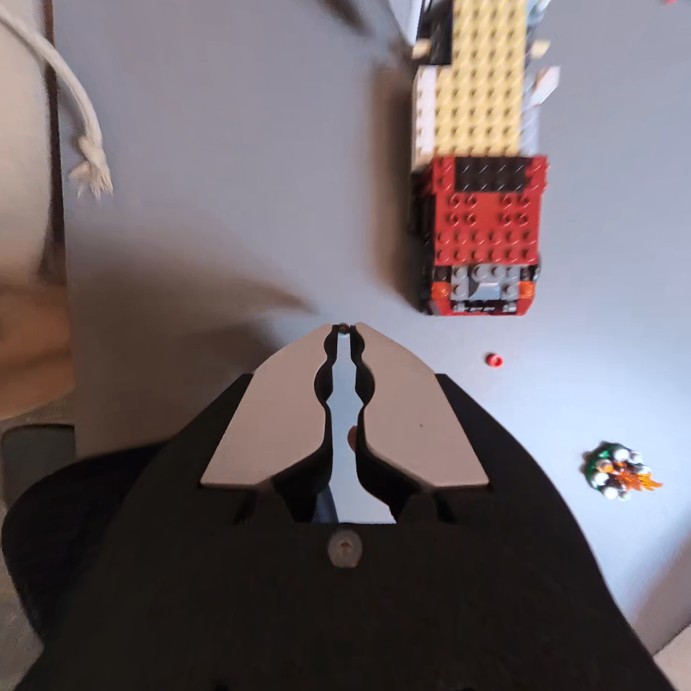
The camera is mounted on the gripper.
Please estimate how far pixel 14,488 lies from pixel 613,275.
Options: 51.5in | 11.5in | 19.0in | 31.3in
19.0in
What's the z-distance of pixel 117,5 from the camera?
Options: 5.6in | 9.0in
5.6in
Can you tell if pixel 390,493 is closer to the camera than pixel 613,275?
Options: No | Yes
Yes
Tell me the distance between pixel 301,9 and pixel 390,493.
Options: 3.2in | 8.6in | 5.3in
8.6in
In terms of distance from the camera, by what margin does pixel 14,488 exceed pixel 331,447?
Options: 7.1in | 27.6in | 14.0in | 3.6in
7.1in
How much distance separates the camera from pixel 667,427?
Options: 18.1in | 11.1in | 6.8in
6.8in
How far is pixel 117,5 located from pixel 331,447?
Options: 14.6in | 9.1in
9.1in
